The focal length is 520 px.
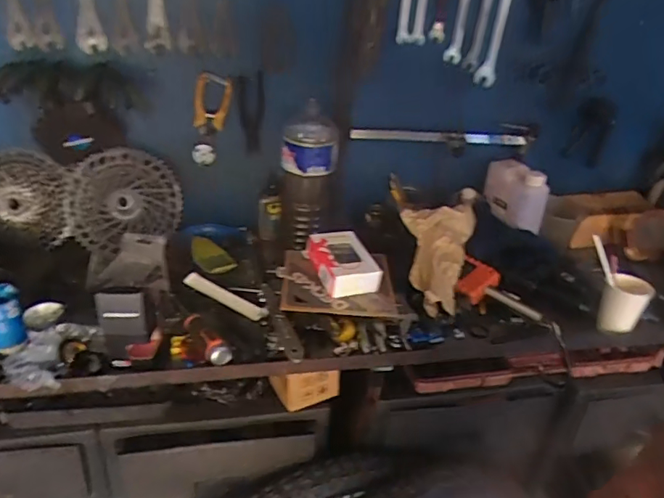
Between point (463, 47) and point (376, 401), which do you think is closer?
point (376, 401)

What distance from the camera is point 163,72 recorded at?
2.678ft

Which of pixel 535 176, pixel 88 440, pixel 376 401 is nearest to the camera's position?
pixel 88 440

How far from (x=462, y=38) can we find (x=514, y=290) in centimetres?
49.5

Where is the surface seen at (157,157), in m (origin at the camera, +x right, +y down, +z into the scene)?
(-0.316, -0.166, 0.921)

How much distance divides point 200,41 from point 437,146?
0.498m

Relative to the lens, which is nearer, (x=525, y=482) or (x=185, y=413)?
(x=185, y=413)

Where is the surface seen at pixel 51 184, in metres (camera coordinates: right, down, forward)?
(-0.493, -0.114, 0.888)

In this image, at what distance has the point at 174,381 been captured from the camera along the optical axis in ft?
2.361

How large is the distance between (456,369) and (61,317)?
617 mm

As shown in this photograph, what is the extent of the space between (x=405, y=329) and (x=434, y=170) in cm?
39.2

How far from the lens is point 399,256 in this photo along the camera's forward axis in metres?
0.959

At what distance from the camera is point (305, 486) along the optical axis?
2.650 ft

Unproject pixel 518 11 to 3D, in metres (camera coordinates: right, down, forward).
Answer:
(0.376, -0.480, 1.058)

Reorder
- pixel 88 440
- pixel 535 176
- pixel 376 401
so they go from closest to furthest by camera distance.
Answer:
pixel 88 440, pixel 376 401, pixel 535 176

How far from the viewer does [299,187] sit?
945mm

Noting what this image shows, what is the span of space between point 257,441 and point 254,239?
39.2 cm

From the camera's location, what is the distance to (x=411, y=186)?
1.088 m

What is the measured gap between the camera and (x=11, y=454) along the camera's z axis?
29.71 inches

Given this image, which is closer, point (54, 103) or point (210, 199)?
point (54, 103)

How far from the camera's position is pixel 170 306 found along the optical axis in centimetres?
83.7

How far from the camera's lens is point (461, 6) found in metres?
0.950

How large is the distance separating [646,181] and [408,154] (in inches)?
25.07
